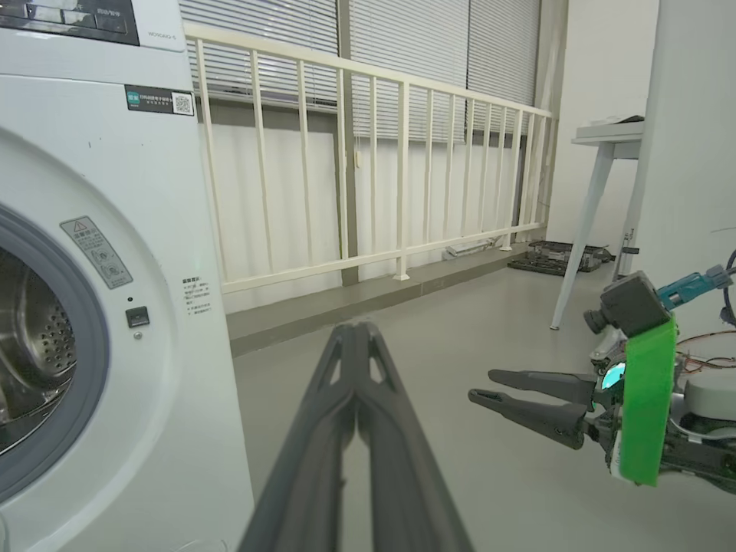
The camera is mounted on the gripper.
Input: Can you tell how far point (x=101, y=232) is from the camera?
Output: 14.5 inches.
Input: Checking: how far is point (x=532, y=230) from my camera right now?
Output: 97.9 inches.
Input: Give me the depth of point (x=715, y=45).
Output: 34.1 inches.
